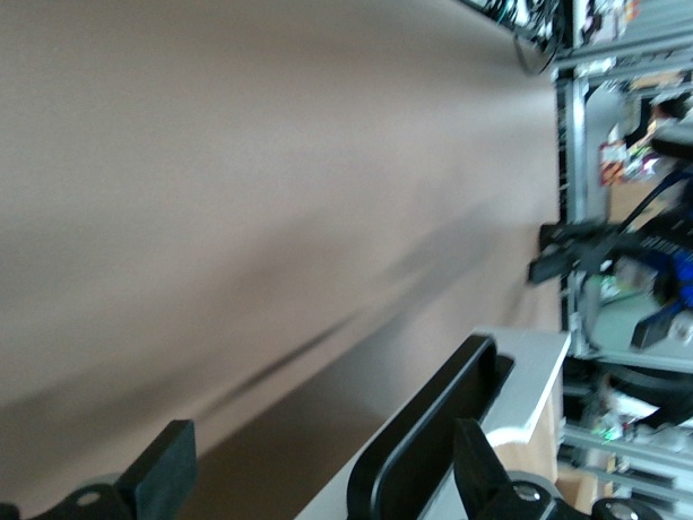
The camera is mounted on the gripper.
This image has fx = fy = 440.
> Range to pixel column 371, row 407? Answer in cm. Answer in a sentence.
As far as I can tell, pixel column 371, row 407 is 47.4 cm from the camera.
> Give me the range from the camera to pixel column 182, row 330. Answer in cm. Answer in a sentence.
Along the camera's viewing axis, pixel column 182, row 330 is 28.3 cm out.
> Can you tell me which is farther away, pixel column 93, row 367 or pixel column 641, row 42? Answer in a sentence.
Out of pixel column 93, row 367 and pixel column 641, row 42, the one further from the camera is pixel column 641, row 42.
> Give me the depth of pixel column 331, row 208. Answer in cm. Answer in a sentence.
The estimated depth of pixel column 331, row 208 from the camera is 40.5 cm.
